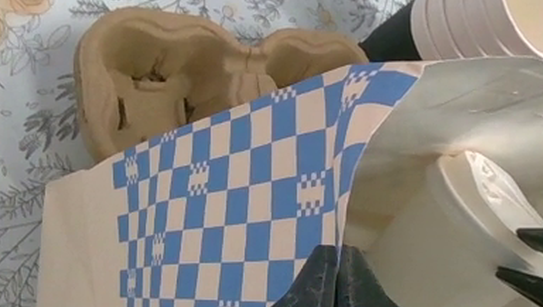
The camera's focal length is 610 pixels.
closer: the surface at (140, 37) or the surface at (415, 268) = The surface at (415, 268)
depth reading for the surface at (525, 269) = 28.4 centimetres
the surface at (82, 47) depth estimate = 36.1 centimetres
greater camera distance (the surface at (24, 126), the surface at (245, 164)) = The surface at (24, 126)
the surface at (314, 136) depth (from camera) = 17.2 centimetres
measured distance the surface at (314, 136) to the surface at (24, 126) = 26.3 centimetres
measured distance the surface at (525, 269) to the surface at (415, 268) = 6.1 centimetres
